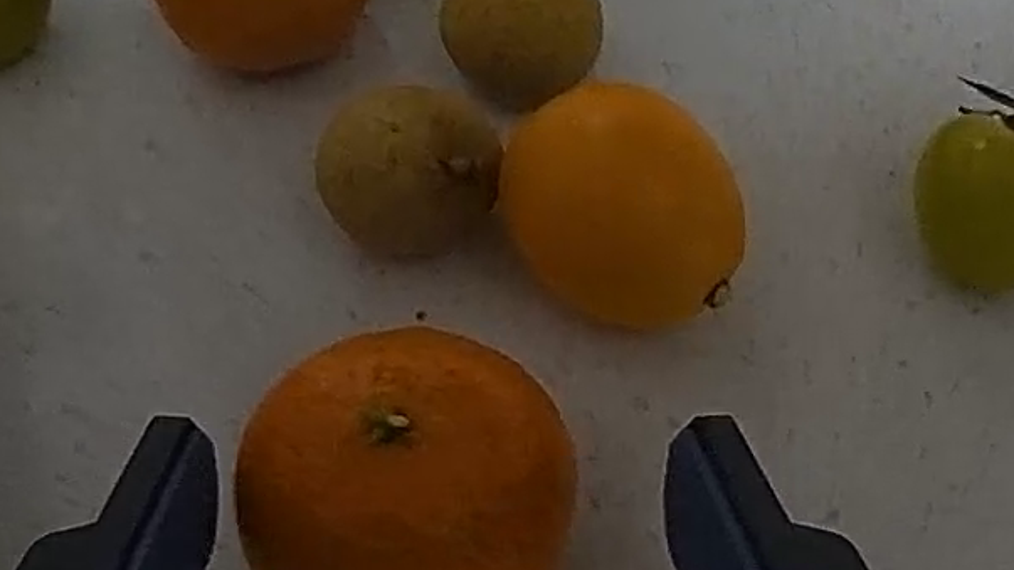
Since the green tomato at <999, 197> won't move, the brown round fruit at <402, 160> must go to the right in the image to meet it.
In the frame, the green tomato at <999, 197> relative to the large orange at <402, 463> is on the right.
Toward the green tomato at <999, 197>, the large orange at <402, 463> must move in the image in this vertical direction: up.
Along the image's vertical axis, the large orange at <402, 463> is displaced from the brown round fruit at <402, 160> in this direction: down.
